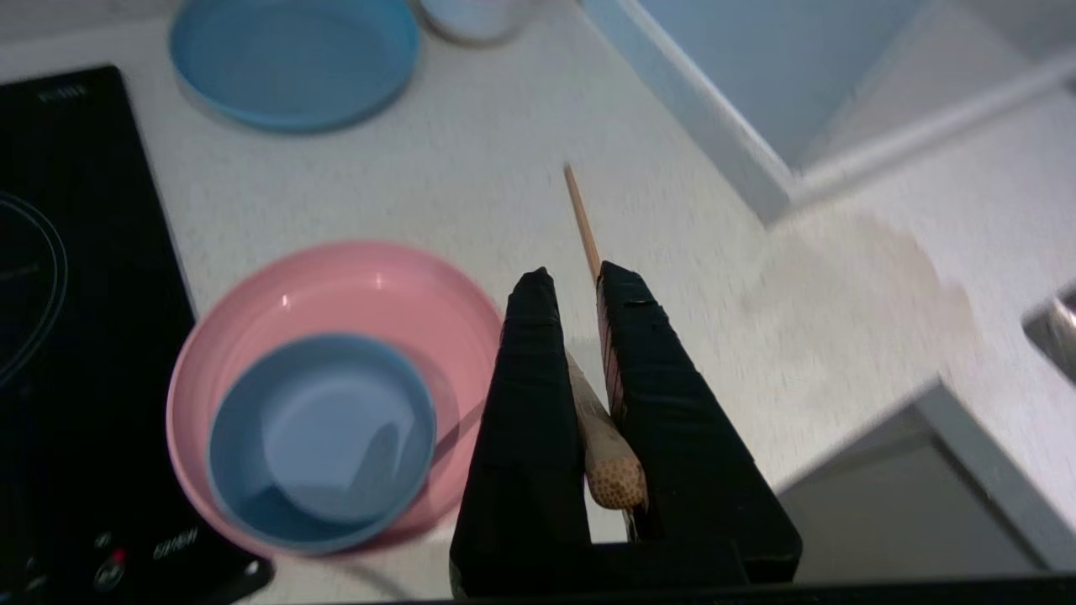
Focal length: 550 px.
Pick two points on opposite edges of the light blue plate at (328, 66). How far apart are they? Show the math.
Real size ≈ 19.9 cm
Endpoints: (174, 66), (415, 66)
Apparent size = 415 - 174 = 241 px
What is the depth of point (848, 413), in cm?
39.9
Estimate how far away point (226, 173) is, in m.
0.44
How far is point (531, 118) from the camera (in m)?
0.51
